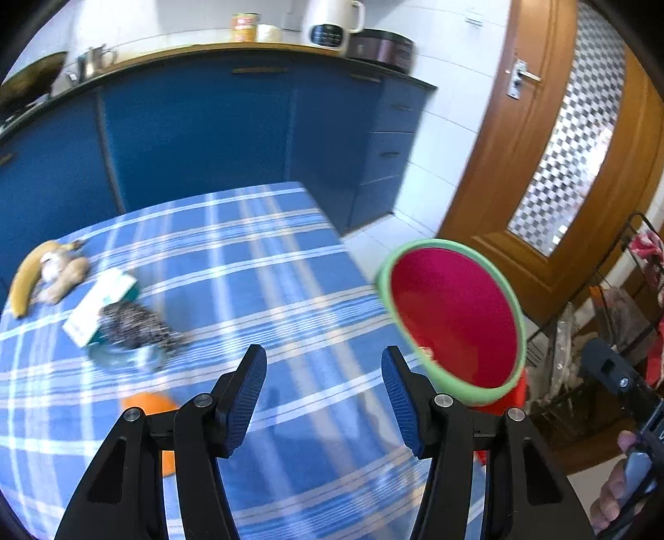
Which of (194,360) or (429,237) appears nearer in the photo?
(194,360)

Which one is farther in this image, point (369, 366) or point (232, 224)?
point (232, 224)

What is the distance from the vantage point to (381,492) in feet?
0.438

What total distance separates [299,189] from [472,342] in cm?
40.4

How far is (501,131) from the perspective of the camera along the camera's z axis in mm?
687

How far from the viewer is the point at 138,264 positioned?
0.240m

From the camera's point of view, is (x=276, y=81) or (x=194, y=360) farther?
(x=276, y=81)

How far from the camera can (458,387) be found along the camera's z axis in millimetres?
212

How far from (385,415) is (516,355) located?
24.7 centimetres

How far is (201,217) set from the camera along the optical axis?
310mm

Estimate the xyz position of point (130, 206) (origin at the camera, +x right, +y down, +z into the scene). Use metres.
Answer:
(-0.434, -0.170, 0.424)

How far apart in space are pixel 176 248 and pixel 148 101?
0.357 meters

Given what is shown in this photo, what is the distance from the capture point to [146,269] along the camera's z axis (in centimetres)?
23.7

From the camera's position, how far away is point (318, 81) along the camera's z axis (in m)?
0.548

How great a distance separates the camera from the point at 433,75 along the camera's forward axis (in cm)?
82.0

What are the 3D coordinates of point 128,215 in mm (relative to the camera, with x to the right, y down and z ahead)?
(-307, -105, 299)

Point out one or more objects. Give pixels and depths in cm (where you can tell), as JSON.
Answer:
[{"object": "banana peel", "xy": [22, 282]}, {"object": "blue plaid table", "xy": [257, 266], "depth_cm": 26.1}, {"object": "dark speckled wrapper", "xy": [137, 324], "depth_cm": 16.4}]

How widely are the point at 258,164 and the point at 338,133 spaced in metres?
0.308
